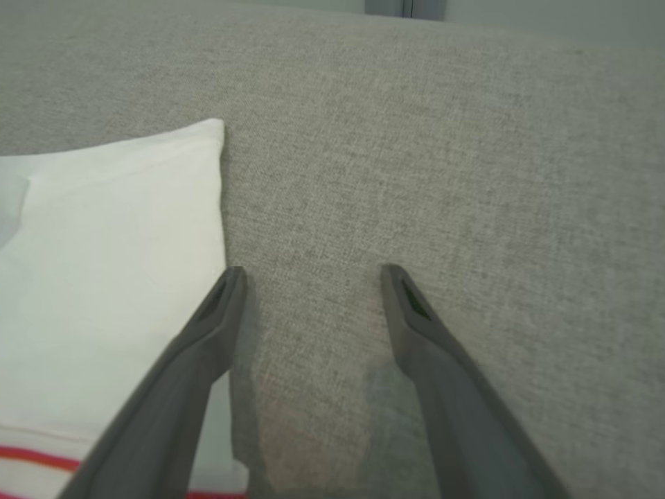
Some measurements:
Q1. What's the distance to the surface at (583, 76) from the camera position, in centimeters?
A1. The camera is 13.4 cm from the surface at (583, 76).

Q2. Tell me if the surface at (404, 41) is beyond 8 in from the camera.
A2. No

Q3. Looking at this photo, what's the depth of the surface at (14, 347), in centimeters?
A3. About 9.1 cm.

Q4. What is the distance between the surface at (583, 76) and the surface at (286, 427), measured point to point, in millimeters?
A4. They're about 160 mm apart.

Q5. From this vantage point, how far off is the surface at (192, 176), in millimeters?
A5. The depth is 116 mm.

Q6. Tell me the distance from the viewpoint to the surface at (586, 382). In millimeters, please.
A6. About 88 mm from the camera.

